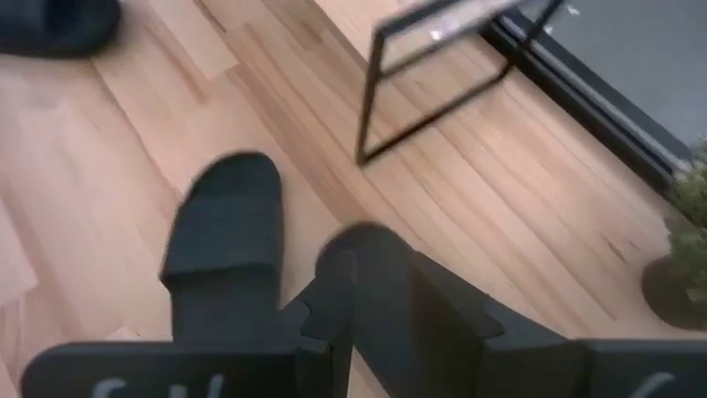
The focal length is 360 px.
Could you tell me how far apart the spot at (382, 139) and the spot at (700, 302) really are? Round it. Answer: 27 centimetres.
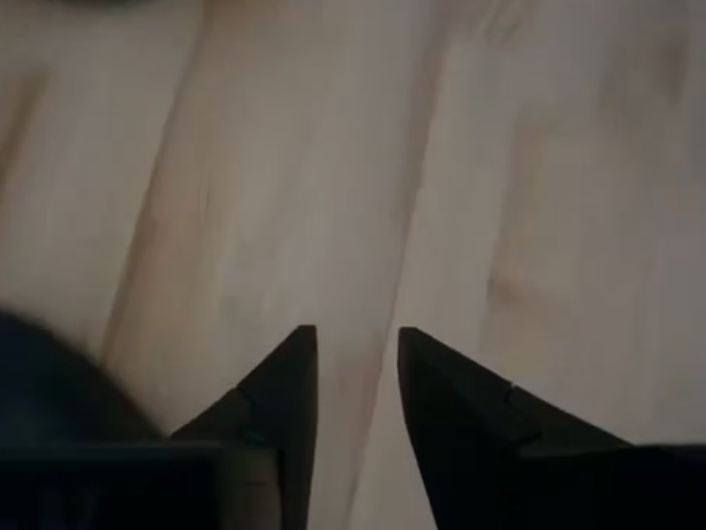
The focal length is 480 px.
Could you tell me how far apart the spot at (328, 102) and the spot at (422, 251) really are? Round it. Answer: 10 centimetres.
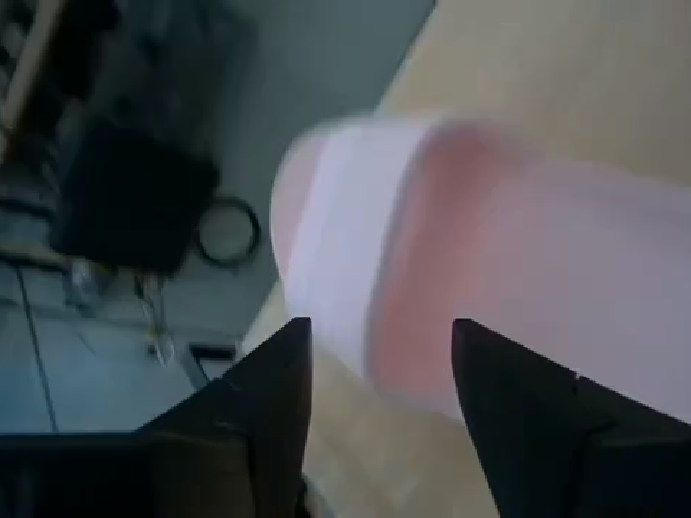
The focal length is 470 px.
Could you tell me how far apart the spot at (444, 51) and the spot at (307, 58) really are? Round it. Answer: 190 centimetres.
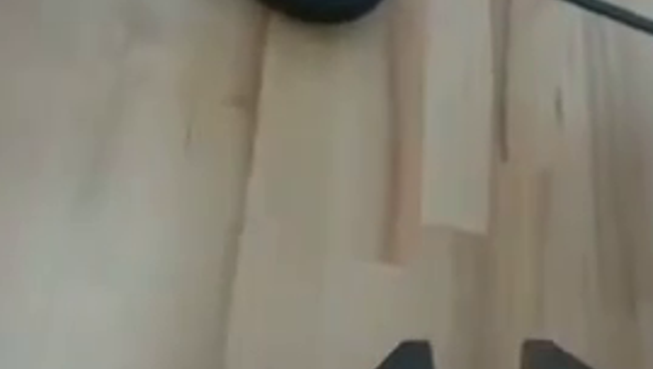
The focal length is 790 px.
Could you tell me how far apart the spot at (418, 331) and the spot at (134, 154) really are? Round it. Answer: 16 centimetres.
